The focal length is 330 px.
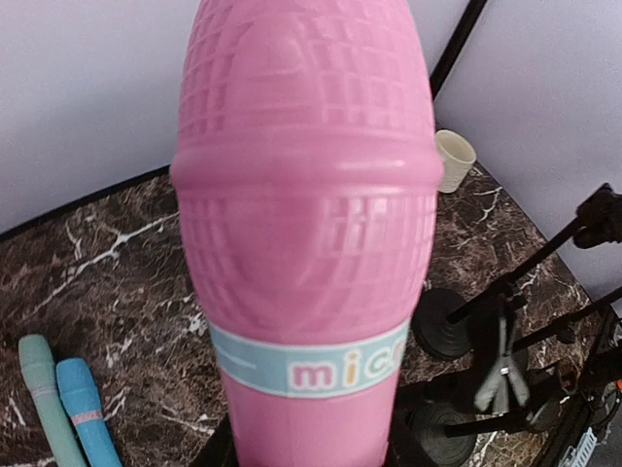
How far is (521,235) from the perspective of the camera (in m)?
0.609

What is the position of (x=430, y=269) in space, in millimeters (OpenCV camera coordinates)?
(202, 54, 503)

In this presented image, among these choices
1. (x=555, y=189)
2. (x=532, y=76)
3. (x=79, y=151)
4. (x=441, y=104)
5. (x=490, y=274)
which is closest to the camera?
(x=79, y=151)

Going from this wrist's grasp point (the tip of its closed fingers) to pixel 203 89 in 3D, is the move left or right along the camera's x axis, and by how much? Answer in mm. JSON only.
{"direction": "left", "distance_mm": 19}

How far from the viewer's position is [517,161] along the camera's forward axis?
27.29 inches

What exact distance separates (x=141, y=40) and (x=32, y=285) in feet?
1.140

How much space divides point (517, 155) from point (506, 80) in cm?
18.5

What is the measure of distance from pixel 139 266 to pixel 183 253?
0.204 feet

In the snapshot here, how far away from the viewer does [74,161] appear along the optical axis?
39.3 cm

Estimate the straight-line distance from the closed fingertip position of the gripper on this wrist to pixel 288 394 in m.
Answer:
0.050

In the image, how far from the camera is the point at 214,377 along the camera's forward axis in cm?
34.9

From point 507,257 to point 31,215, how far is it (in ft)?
2.750

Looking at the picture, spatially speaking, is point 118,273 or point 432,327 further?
point 432,327

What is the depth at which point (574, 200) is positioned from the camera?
59.5 centimetres

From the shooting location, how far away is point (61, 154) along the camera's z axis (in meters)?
0.370

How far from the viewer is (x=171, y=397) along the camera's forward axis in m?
0.324

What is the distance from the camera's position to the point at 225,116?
1.89 inches

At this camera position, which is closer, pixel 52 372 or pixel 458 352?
pixel 52 372

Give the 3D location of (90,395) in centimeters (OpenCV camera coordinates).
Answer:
(-22.1, 16.8, 27.2)

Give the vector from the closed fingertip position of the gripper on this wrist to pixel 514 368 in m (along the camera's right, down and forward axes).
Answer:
(0.132, 0.031, 0.078)

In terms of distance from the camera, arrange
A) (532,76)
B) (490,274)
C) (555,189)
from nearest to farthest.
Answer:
1. (490,274)
2. (532,76)
3. (555,189)

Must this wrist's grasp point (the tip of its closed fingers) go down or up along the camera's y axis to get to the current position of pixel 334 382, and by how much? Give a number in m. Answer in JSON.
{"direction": "up", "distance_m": 0.030}

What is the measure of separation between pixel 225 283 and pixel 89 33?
0.398 m

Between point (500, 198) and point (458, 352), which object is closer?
point (458, 352)

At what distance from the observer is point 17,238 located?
1.213ft

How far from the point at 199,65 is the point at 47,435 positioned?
39.0cm

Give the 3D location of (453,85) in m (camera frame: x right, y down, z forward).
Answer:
(0.397, -0.395, 0.760)
